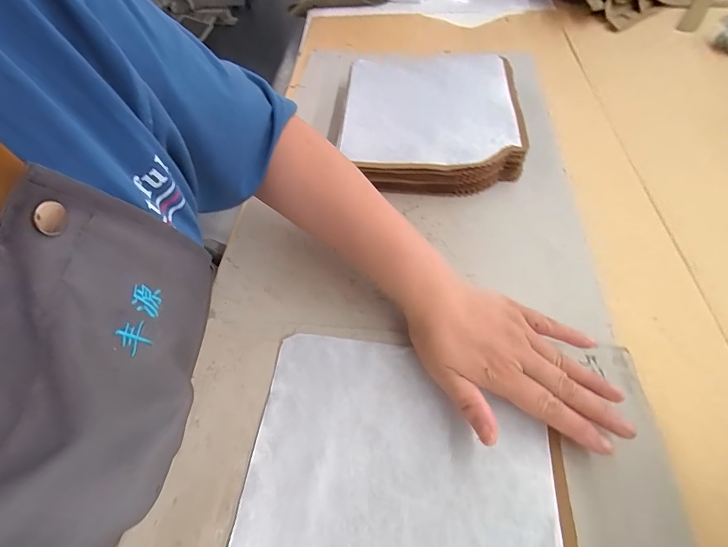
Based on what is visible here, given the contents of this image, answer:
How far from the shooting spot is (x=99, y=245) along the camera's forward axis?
0.18 meters

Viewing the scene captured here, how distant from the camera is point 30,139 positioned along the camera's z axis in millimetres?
154

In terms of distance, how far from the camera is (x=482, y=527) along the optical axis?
23.2cm

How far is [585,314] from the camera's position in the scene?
1.050ft

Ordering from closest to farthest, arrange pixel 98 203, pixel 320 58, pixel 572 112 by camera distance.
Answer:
1. pixel 98 203
2. pixel 572 112
3. pixel 320 58

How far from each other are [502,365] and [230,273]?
26.2cm

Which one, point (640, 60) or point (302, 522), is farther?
point (640, 60)

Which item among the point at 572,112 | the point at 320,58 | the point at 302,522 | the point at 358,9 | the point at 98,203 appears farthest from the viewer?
the point at 358,9

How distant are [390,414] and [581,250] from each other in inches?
10.07

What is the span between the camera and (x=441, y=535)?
0.758 ft

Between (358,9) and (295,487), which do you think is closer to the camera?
(295,487)

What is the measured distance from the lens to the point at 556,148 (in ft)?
1.53

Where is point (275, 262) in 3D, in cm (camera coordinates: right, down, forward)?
(-9.1, -1.1, 37.0)

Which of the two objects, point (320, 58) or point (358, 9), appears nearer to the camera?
point (320, 58)

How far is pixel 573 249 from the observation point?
0.37 metres

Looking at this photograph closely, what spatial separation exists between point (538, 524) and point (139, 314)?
0.28m

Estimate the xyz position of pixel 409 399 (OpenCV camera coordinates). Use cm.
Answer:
(3.6, 9.9, 28.2)

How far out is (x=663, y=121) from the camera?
2.151 ft

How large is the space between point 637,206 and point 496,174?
0.15 m

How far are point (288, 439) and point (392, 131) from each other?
342 millimetres

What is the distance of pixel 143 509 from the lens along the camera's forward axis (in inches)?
7.28

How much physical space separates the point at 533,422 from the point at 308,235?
0.867 feet

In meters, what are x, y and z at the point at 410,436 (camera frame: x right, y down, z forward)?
(0.035, 0.122, 0.268)
